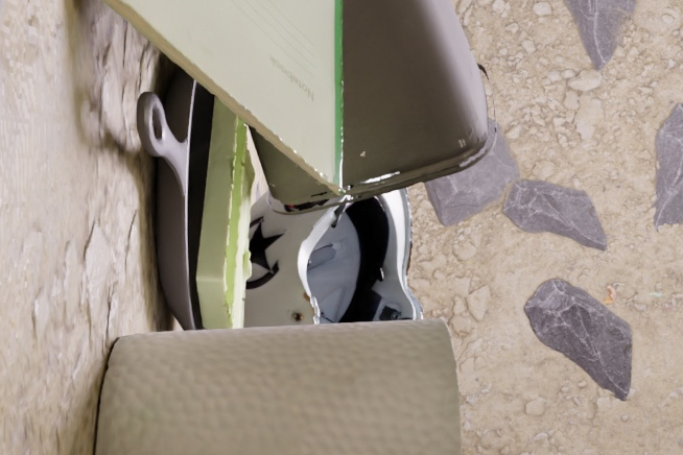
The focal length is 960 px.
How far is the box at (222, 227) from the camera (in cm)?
68.3
